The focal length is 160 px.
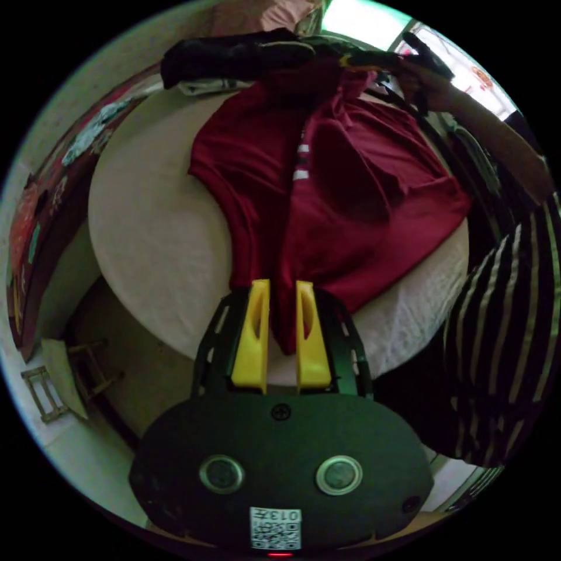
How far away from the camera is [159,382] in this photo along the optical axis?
2.971 ft

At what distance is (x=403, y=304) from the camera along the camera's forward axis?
0.759 feet

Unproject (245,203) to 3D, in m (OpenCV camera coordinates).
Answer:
(-0.051, -0.106, 0.198)

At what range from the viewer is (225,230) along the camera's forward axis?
19.8 cm

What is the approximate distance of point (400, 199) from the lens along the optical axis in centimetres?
23.7

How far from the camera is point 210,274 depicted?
0.191 meters

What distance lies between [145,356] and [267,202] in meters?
1.413

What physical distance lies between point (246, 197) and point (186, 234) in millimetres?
94

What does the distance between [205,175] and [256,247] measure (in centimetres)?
13.3

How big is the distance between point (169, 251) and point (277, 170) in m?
0.189

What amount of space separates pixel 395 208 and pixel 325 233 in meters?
0.162

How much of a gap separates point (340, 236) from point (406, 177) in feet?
0.832

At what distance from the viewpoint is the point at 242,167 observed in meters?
0.195

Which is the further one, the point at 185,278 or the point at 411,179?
the point at 411,179

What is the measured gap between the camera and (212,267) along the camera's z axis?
19.2 centimetres

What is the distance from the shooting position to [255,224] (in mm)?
199

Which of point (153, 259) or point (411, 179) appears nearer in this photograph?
point (153, 259)

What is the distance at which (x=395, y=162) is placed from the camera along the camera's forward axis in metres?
0.258

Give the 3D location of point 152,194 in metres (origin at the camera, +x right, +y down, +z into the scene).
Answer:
(-0.203, -0.138, 0.182)

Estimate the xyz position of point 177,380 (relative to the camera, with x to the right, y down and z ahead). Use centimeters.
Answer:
(-78.7, 71.5, 93.9)
